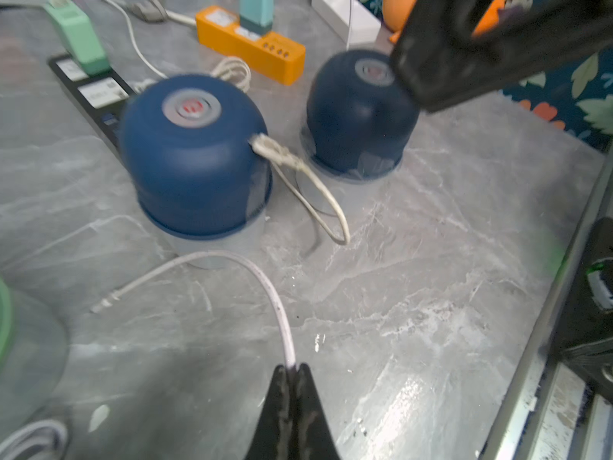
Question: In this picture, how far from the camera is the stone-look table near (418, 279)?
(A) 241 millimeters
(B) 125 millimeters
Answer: (A) 241 millimeters

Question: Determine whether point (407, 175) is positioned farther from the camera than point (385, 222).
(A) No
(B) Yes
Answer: (B) Yes

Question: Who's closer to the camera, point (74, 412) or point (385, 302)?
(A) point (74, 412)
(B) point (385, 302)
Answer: (A) point (74, 412)

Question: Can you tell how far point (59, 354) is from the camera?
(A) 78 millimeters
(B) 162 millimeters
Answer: (B) 162 millimeters

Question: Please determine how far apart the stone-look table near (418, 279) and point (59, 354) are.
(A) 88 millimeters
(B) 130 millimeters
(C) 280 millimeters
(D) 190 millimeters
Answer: (C) 280 millimeters

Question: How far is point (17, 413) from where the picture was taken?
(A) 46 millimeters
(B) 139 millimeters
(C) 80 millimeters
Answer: (B) 139 millimeters

